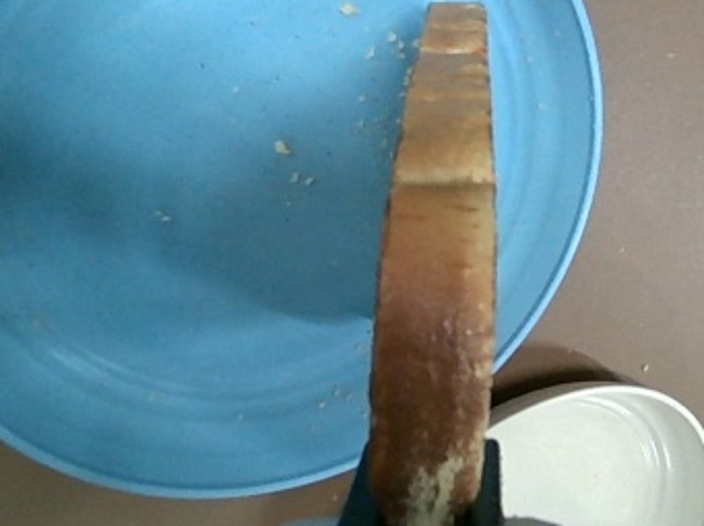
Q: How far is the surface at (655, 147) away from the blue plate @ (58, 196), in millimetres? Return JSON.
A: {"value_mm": 214}
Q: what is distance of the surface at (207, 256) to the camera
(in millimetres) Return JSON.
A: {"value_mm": 244}
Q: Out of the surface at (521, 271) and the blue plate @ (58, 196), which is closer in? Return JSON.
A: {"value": "blue plate @ (58, 196)"}
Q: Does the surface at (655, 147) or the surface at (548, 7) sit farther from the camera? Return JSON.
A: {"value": "surface at (655, 147)"}
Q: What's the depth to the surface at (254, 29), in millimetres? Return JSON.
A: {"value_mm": 222}
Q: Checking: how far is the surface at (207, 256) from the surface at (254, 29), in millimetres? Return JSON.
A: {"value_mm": 68}
